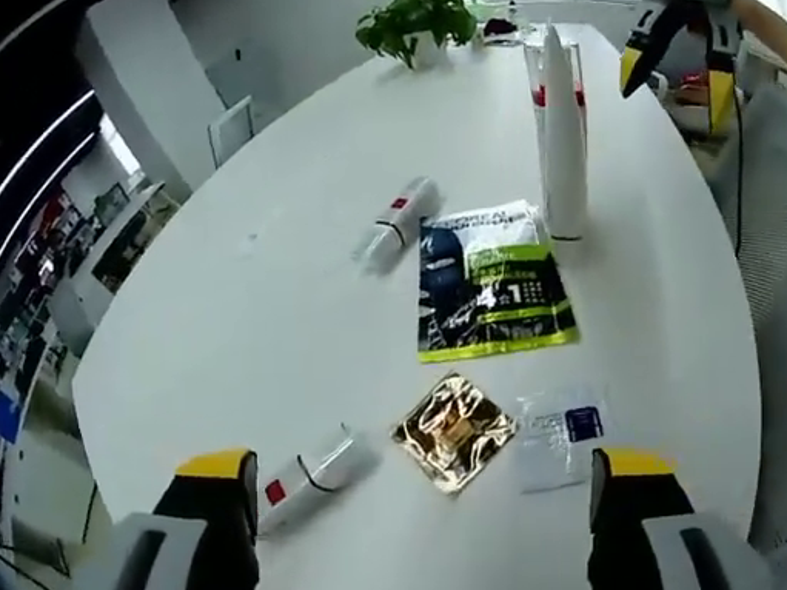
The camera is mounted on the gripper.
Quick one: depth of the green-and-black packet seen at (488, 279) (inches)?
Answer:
approximately 10.1 in
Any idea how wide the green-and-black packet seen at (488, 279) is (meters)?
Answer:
approximately 0.116 m
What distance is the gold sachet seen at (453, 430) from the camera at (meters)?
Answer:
approximately 0.198 m
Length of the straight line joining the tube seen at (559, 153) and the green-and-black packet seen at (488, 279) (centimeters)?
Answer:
approximately 11.7 cm
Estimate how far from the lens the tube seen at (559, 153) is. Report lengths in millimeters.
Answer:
approximately 166 mm
